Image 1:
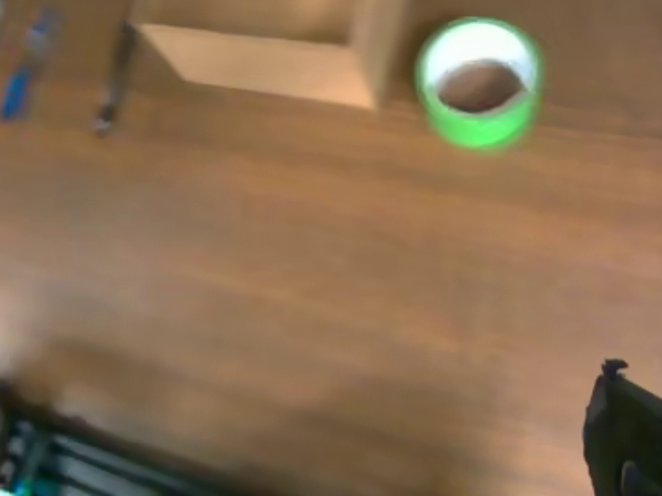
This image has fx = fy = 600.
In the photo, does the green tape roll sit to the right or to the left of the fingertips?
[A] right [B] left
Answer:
A
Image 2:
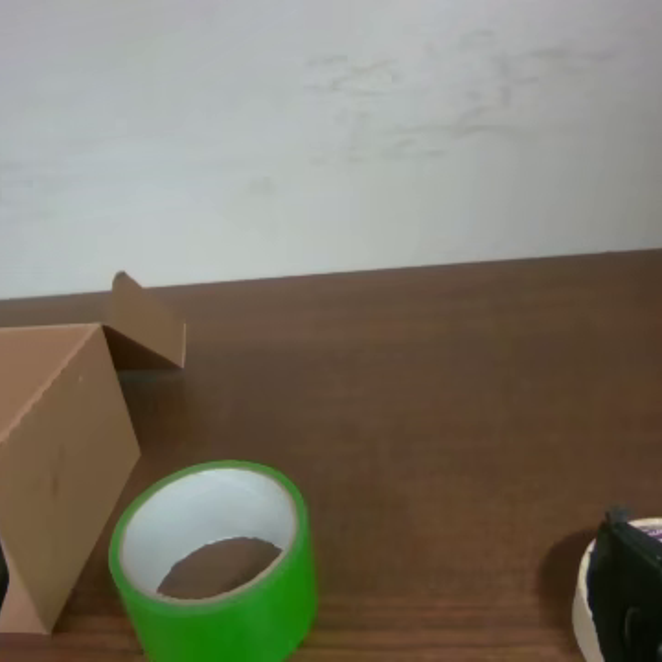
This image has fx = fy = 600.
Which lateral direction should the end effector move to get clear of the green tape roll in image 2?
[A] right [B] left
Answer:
A
